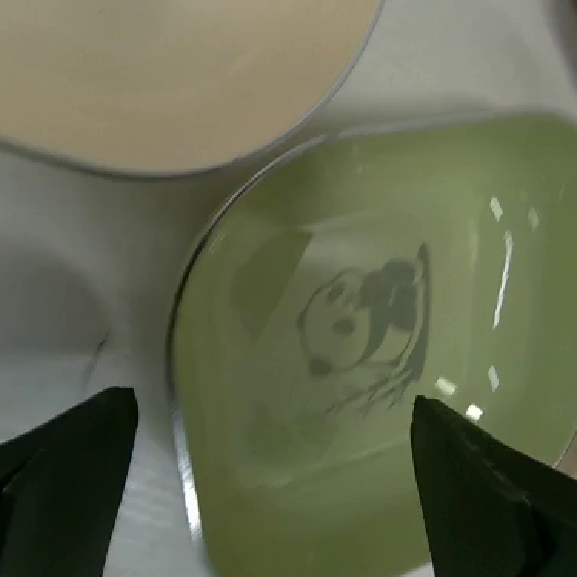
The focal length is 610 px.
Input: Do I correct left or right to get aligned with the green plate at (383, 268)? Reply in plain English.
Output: Measured against the claw, the green plate at (383, 268) lies right.
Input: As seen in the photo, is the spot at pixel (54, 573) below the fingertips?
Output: Yes.
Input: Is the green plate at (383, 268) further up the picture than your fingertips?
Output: Yes.
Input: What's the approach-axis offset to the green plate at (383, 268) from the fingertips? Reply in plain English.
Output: The axial distance from the jaws to the green plate at (383, 268) is 56 mm.
